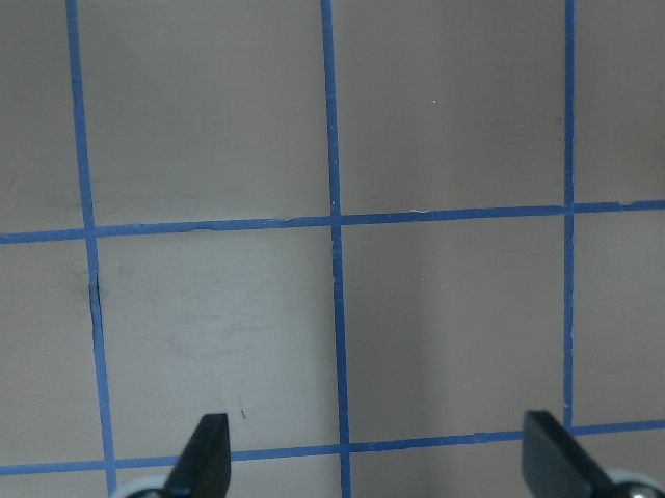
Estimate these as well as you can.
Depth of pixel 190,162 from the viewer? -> 469 millimeters, roughly.
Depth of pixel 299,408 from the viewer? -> 497 millimeters, roughly.
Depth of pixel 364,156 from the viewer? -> 478 millimeters, roughly.
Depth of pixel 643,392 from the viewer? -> 517 millimeters, roughly.
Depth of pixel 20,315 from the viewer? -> 472 millimeters, roughly.
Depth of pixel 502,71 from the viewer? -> 479 millimeters, roughly.
